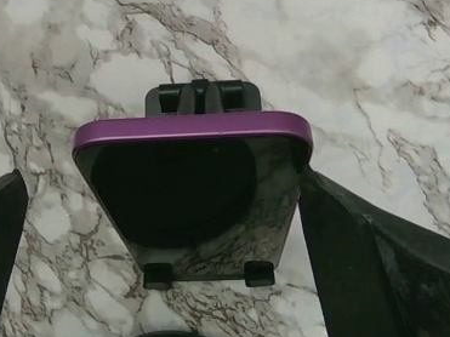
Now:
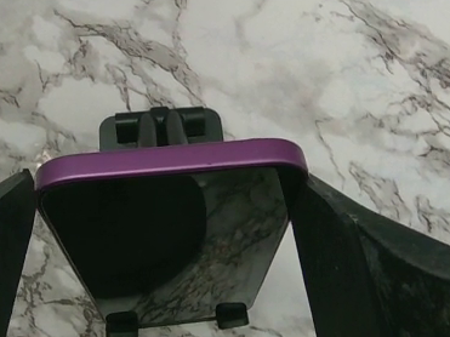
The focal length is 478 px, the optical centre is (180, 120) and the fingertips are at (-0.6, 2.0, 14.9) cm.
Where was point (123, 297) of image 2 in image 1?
[172, 249]
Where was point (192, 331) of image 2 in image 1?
[231, 286]
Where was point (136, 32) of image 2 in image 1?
[179, 8]
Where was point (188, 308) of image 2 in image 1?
[230, 264]
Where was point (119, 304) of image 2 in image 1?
[166, 255]
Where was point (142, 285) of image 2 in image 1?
[190, 239]
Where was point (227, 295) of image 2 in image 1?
[269, 256]
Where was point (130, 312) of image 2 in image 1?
[167, 263]
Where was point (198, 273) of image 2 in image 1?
[243, 233]
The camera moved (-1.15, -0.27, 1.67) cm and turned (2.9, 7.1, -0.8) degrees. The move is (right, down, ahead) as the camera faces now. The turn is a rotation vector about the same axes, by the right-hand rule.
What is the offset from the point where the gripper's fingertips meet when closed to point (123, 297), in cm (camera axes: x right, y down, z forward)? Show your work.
In image 1: (172, 249)
Lens distortion: small
Without the rotation = (172, 249) rotated by (-2.9, -7.1, 0.8) degrees = (110, 276)
Disparity in y = 276 − 297 = -21 px
Pixels from centre = 276 − 120 = 156 px
Depth = (focal length × move down − pixels from centre × move ahead) / disparity = (478 × (-0.27) − 156 × 1.67) / (-21) = (-129.06 − 260.52) / (-21) = -389.58 / (-21) = 18.6 cm
Right of the camera = (x − centre x) × depth / focal length = (123 − 180) × 18.6 / 478 = -2.2 cm
Down from the camera = (y − centre y) × depth / focal length = (297 − 120) × 18.6 / 478 = 6.9 cm
Offset = (right, down, depth) − fingertips = (-2.2, 6.9, 18.6) − (-0.6, 2.0, 14.9) = (-1.6, 4.9, 3.7) cm
Between the fingers? no
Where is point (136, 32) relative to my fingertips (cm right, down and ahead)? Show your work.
In image 1: (179, 8)
Lens distortion: small
Without the rotation = (179, 8) rotated by (-2.9, -7.1, 0.8) degrees = (121, 32)
Disparity in x = 121 − 136 = -15 px
Pixels from centre = 121 − 180 = -59 px
Depth = (focal length × move right − pixels from centre × move ahead) / disparity = (478 × (-1.15) − (-59) × 1.67) / (-15) = (-549.7 − (-98.53)) / (-15) = -451.17 / (-15) = 30.1 cm
Right of the camera = (x − centre x) × depth / focal length = (136 − 180) × 30.1 / 478 = -2.8 cm
Down from the camera = (y − centre y) × depth / focal length = (32 − 120) × 30.1 / 478 = -5.5 cm
Offset = (right, down, depth) − fingertips = (-2.8, -5.5, 30.1) − (-0.6, 2.0, 14.9) = (-2.2, -7.5, 15.2) cm
Between the fingers? no
